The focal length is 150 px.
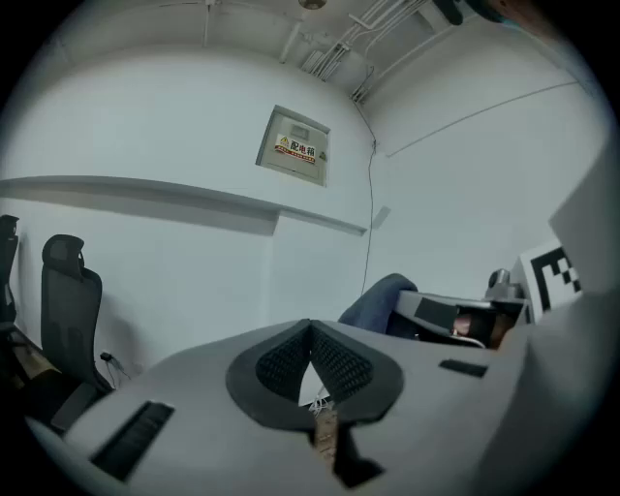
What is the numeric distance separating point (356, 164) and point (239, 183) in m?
0.930

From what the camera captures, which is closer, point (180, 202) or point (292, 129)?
point (180, 202)

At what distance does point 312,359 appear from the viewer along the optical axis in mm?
97

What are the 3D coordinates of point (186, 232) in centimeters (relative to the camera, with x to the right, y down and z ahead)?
(-71.4, -9.0, 69.2)

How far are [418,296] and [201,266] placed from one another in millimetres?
950

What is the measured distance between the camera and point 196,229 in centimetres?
71.8

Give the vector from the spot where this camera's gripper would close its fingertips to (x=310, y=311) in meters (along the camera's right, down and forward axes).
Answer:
(-0.008, 0.364, 0.797)

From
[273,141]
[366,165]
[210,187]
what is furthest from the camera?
[366,165]

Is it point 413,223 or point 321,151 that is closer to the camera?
point 413,223

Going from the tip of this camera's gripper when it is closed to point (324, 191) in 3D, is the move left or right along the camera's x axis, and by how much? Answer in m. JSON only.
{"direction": "right", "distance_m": 0.080}

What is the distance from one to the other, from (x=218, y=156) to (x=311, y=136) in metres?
0.705

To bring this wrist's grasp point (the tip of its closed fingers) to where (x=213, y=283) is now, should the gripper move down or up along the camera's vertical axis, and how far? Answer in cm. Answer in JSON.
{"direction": "down", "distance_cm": 15.6}

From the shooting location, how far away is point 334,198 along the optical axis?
950 millimetres

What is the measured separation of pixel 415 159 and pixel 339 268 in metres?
1.018

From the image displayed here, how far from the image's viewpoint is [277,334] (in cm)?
8.2

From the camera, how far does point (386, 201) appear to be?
1.019 meters

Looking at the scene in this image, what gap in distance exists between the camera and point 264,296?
0.877 m

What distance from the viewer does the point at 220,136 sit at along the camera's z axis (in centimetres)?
63.8

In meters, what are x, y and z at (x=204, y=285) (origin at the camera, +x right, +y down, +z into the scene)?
(-0.612, 0.219, 0.727)

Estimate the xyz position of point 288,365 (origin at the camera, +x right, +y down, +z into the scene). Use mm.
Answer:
(-14, 74, 76)

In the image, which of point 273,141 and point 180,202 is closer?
point 180,202

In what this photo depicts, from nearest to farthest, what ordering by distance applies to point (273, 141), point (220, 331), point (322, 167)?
point (220, 331)
point (273, 141)
point (322, 167)

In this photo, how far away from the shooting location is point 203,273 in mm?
729

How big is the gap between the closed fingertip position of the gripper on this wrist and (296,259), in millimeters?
769

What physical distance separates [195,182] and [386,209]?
4.045ft

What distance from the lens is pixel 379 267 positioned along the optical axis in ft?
3.410

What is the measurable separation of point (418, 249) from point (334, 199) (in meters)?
0.643
